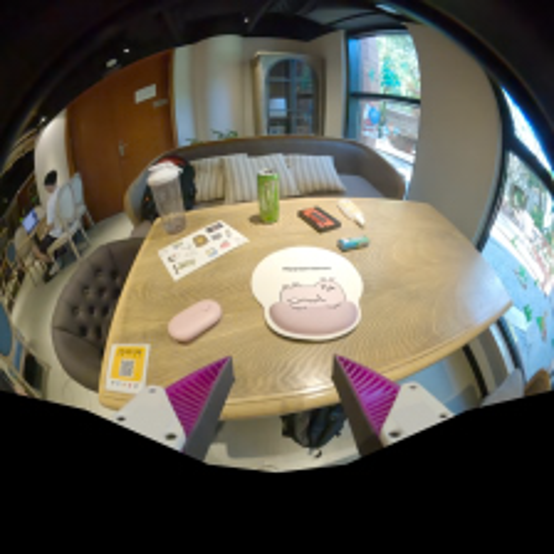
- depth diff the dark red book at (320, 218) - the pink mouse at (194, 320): 9.7 inches
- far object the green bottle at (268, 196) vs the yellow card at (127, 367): the green bottle
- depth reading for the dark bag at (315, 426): 24.6 inches
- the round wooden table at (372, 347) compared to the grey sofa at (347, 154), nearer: the round wooden table
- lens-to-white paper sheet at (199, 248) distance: 20.7 inches
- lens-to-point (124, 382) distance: 10.6 inches
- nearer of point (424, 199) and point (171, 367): point (171, 367)
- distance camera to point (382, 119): 60.1 inches
